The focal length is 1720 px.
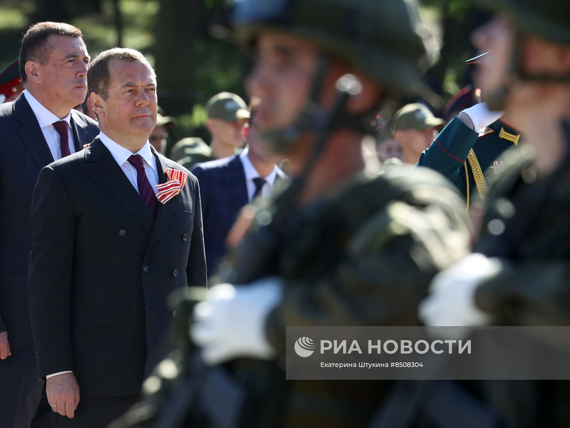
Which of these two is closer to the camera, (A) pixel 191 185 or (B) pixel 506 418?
(B) pixel 506 418

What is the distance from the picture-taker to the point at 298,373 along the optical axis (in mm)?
4613

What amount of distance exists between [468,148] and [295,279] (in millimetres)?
4461

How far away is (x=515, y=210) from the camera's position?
4.33 m

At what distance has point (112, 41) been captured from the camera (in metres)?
43.3

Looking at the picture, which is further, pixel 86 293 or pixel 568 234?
pixel 86 293

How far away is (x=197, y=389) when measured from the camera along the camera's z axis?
187 inches

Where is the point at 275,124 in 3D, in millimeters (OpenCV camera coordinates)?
(-26, -252, 4805)

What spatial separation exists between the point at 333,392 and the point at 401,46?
38.2 inches

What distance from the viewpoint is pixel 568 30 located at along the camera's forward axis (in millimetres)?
4082

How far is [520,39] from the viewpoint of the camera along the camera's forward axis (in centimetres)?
428

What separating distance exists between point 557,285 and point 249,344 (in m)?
1.05

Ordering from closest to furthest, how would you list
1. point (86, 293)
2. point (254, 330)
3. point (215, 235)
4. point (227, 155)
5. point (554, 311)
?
point (554, 311) < point (254, 330) < point (86, 293) < point (215, 235) < point (227, 155)

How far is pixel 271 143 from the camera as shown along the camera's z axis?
4.77 m

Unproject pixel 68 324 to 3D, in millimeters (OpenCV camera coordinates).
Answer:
(-1059, 540, 8391)

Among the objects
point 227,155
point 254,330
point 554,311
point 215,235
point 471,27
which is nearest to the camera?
point 554,311

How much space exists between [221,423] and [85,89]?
620 cm

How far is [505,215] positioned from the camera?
4.39m

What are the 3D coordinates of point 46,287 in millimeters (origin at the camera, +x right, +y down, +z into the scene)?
(-1149, 353, 8266)

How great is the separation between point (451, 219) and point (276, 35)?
75cm

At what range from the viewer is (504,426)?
13.1 feet

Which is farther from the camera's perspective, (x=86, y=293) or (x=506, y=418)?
(x=86, y=293)

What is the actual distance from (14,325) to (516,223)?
19.0 ft
